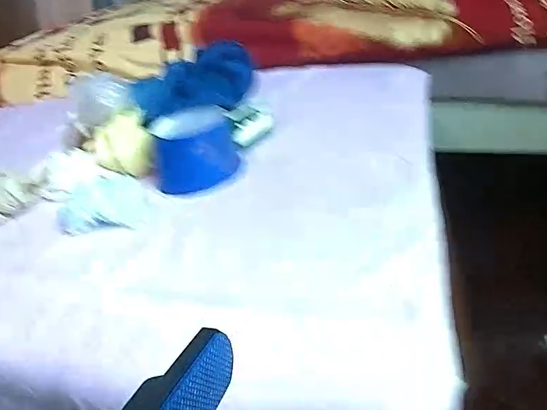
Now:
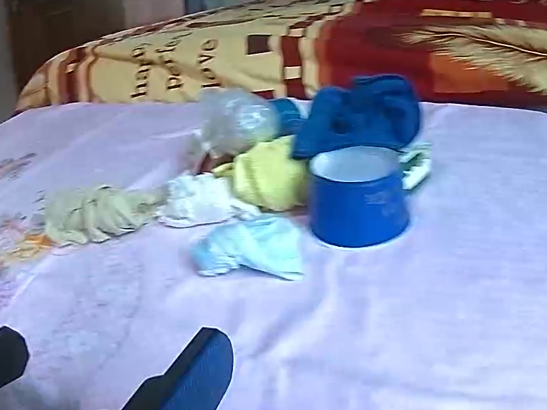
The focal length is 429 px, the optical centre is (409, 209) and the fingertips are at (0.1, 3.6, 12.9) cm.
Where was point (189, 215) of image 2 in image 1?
[64, 188]
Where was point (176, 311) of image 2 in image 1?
[46, 265]
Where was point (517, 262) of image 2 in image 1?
[328, 194]
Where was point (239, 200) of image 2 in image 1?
[103, 169]
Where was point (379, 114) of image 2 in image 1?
[218, 78]
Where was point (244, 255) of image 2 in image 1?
[97, 210]
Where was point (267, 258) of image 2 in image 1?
[116, 211]
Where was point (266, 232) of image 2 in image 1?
[114, 189]
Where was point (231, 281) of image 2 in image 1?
[90, 235]
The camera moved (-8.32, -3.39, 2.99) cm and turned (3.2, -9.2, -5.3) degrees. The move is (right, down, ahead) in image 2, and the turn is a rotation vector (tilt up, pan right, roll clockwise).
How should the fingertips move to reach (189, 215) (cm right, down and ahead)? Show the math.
Same point in image 1: (64, 188)
Lens distortion: too large to triangulate
Depth by eye ≈ 32.1 cm
Right of the camera ≈ -18.1 cm
Down from the camera ≈ 0.5 cm
From the fingertips = (right, down, depth) − fingertips = (-18.1, 0.5, 32.1) − (0.1, 3.6, 12.9) = (-18.2, -3.1, 19.2) cm
Between the fingers? no
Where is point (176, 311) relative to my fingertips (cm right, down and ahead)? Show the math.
Same point in image 1: (46, 265)
Lens distortion: too large to triangulate
Depth by eye ≈ 24.5 cm
Right of the camera ≈ -15.2 cm
Down from the camera ≈ 6.7 cm
From the fingertips = (right, down, depth) − fingertips = (-15.2, 6.7, 24.5) − (0.1, 3.6, 12.9) = (-15.3, 3.1, 11.6) cm
Between the fingers? no
